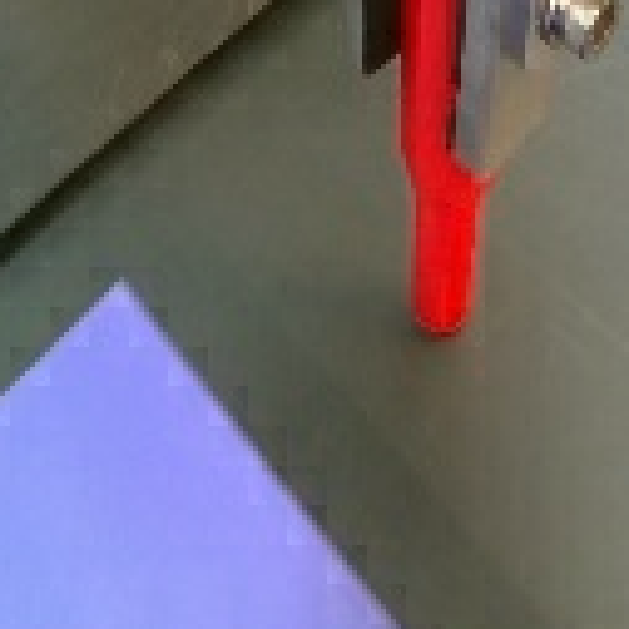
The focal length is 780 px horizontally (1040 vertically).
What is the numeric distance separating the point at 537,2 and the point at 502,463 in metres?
0.101

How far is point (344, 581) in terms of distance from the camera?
4.89 inches

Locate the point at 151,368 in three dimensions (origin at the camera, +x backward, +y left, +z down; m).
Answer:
(-0.144, 0.029, 0.007)

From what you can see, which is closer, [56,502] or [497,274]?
[56,502]

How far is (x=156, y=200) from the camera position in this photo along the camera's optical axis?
0.771 feet

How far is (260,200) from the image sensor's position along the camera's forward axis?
9.09 inches

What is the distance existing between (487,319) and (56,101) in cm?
13.1

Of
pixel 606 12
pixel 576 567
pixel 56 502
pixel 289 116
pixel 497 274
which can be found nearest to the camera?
pixel 606 12

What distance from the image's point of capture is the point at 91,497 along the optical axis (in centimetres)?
13.5

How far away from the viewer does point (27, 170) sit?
0.741 ft

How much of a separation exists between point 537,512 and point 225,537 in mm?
85

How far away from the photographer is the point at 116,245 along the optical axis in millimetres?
229

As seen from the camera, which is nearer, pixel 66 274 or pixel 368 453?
pixel 368 453

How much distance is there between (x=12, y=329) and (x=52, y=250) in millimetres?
21

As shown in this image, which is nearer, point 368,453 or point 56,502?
point 56,502

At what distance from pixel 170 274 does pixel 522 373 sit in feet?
0.324

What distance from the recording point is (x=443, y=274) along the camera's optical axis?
0.193m

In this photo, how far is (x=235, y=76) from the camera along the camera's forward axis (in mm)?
255

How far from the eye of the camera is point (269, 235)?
0.225 m

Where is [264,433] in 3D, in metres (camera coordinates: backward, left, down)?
(-0.198, 0.012, 0.022)

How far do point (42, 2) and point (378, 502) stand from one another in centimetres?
14.2

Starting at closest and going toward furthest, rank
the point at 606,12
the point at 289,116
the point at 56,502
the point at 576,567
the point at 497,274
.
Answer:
the point at 606,12
the point at 56,502
the point at 576,567
the point at 497,274
the point at 289,116

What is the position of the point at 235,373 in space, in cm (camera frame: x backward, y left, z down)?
(-20.6, 2.0, 1.1)
